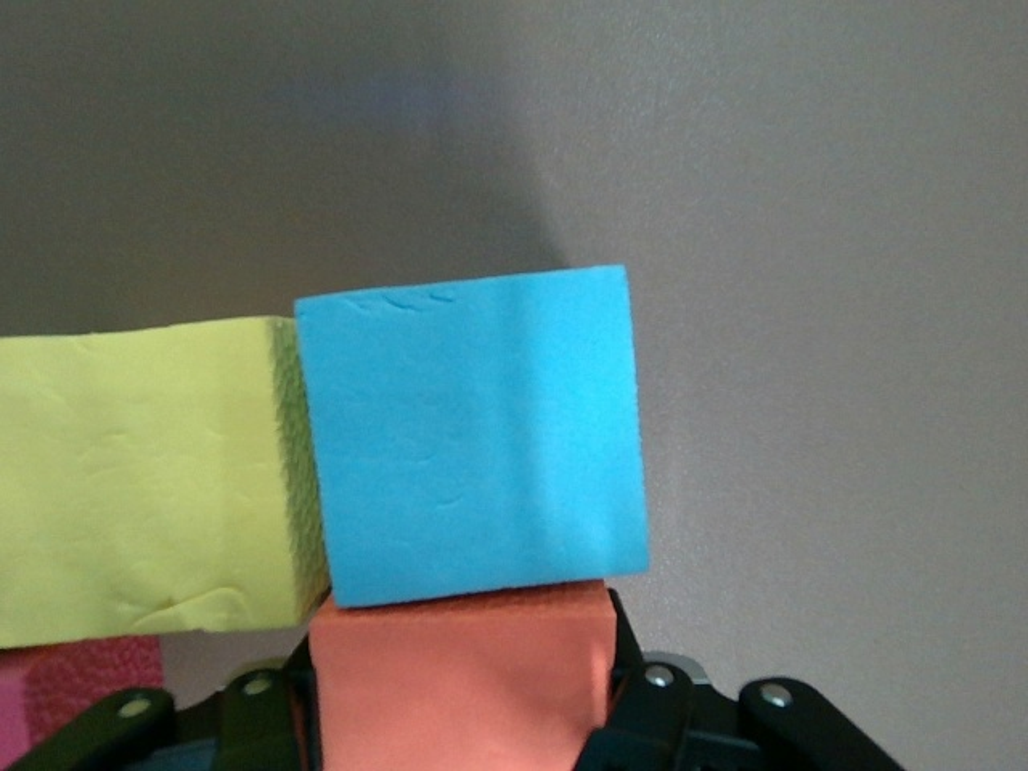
The light blue block located at (473, 402): how wide in millimeters? A rough figure will do. Format: JSON
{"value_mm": 60}
In this picture, how far from the camera is the light blue block located at (473, 402) in millimeters? A rough figure will do. Format: JSON
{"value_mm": 115}
What's the camera's distance to the red block located at (48, 681) in millimeters? A rough figure will do. Format: JSON
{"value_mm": 124}
Please report the distance between the lens and the orange block located at (490, 681). (Unit: millimeters) A rough figure will do. Format: JSON
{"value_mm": 118}
